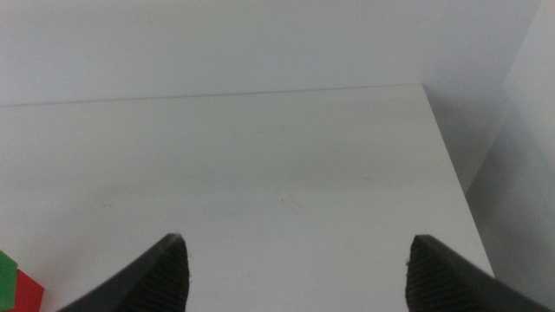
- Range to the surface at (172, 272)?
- 10.3 cm
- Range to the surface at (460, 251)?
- 45.3 cm
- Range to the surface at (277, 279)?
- 44.4 cm
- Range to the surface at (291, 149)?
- 57.4 cm
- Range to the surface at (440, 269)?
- 9.6 cm
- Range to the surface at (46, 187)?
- 55.3 cm
